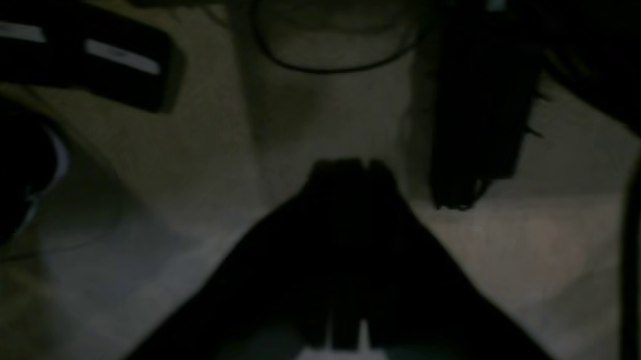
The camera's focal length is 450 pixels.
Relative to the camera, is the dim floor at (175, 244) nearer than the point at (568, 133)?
No.
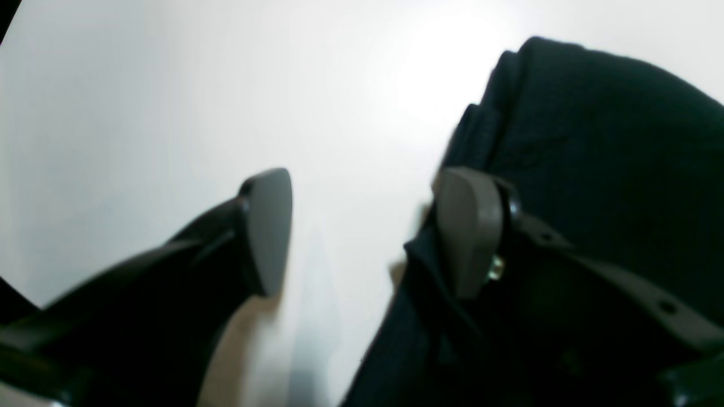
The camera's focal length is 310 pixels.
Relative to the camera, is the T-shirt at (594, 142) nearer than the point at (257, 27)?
Yes.
